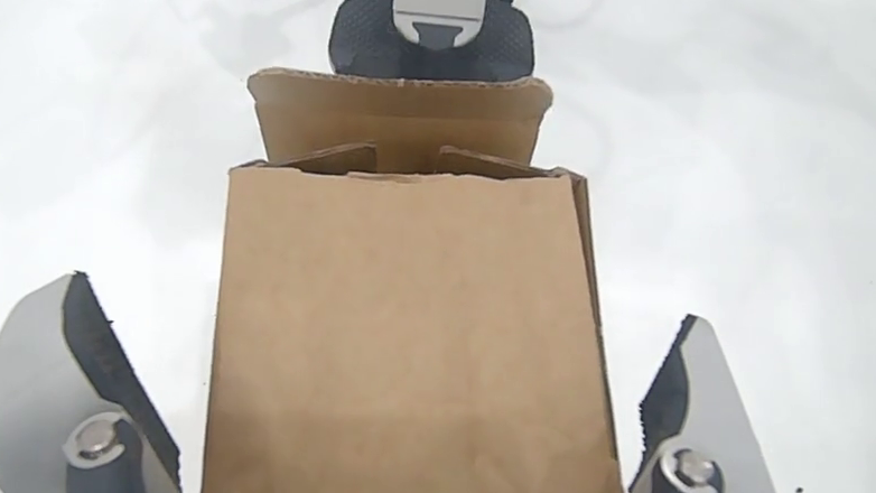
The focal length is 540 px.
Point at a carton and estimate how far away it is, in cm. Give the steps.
Pixel: (410, 365)
Endpoints: (217, 307), (596, 297)
Span in the image = √((596 - 217)² + (307 - 297)²) = 379 px
Real span ≈ 8.2 cm
Depth = focal length × real span / span in the image = 540 × 8.2 / 379 = 11.7 cm
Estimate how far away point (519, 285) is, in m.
0.12
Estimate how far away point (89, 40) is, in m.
0.26
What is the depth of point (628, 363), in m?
0.20
